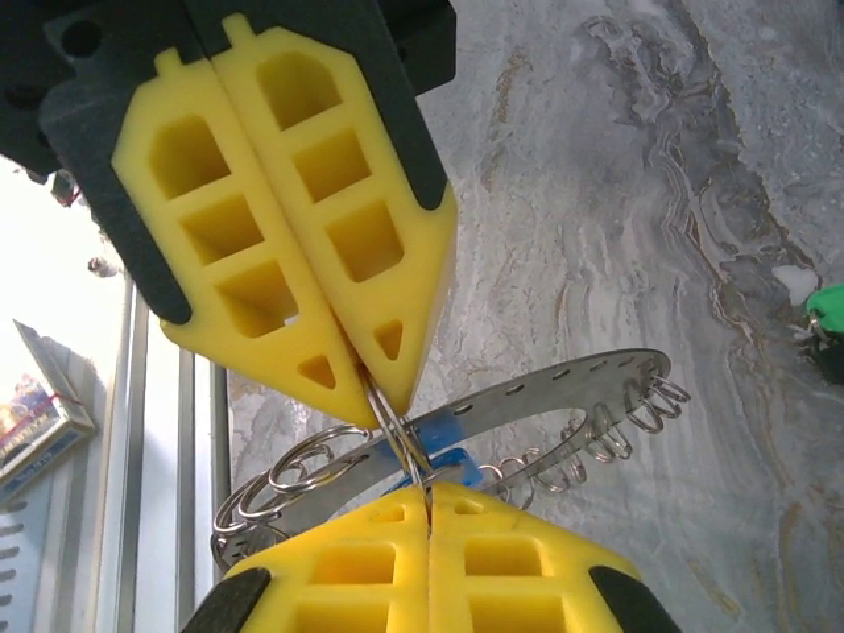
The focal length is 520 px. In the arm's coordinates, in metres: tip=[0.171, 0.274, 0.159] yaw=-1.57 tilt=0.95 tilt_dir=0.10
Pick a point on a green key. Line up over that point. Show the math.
Green key: at (822, 300)
Going straight down, the gripper lands at: (474, 559)
Error right in the image ≈ 0.168 m
Error up in the image ≈ 0.105 m
Image right, in the arm's axes = (cos(yaw), sin(yaw)) = (cos(-1.57), sin(-1.57)) = (0.001, -1.000)
Image up, in the arm's axes = (-sin(yaw), cos(yaw)) = (1.000, 0.001)
Move = error right × image right + error up × image up = 0.168 × (0.001, -1.000) + 0.105 × (1.000, 0.001) = (0.105, -0.168) m
New position = tip + move = (0.171, 0.274) + (0.105, -0.168) = (0.276, 0.106) m
Length of the move = √(0.105² + (-0.168)²) = 0.198 m
Already lined up (within 0.02 m)? 0.198 ≥ 0.02, so no
